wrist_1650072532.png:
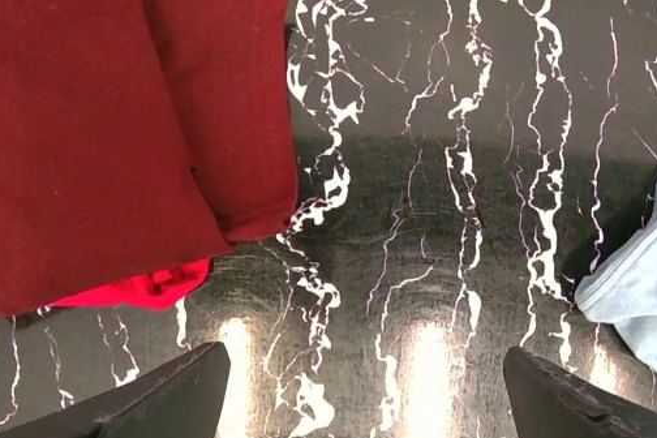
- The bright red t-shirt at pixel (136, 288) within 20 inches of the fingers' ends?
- yes
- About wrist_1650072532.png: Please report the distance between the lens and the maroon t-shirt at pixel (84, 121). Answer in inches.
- roughly 9.5 inches
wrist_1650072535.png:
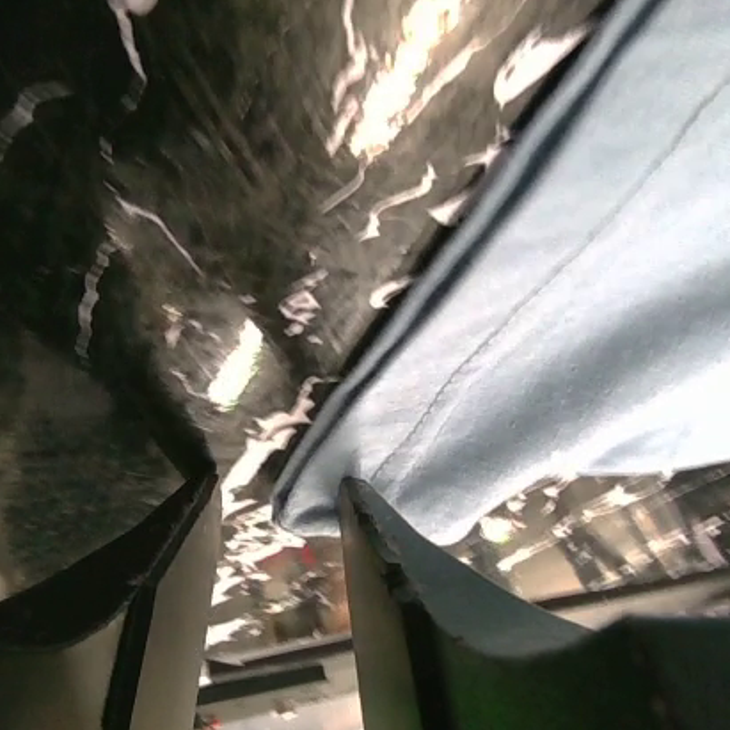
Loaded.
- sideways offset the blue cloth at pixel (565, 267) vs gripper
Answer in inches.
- 1.8 inches to the right
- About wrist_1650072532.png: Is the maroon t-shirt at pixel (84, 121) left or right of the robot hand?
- left
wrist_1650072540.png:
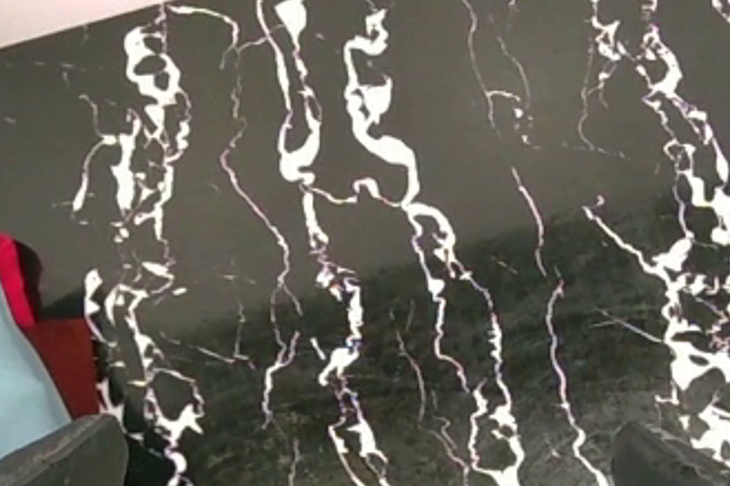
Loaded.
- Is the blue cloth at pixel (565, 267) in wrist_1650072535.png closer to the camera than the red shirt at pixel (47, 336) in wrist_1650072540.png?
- yes
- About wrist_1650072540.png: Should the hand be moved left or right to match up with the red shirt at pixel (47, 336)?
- left
